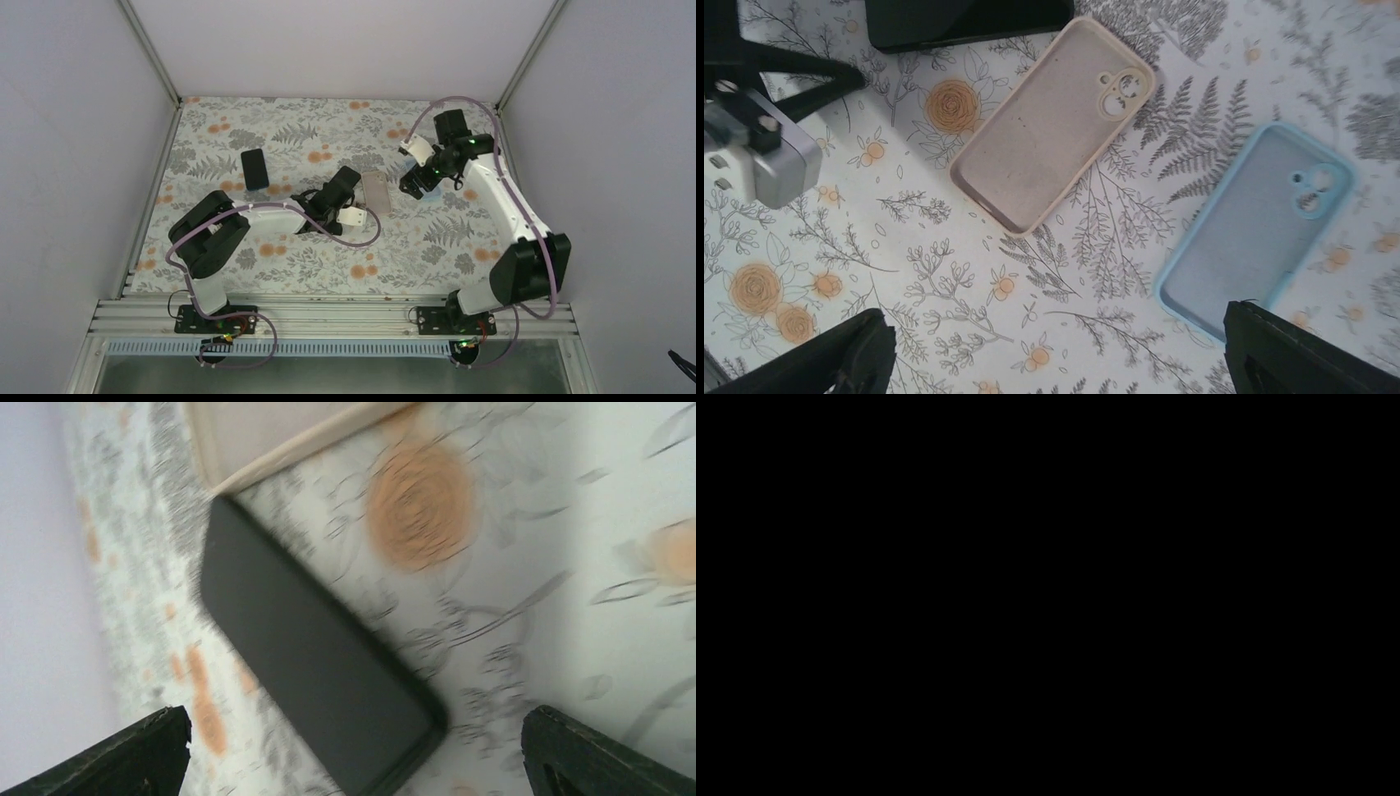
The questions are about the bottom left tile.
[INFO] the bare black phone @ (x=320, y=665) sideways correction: Left 14 millimeters
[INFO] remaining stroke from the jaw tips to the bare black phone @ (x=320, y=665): 45 millimeters
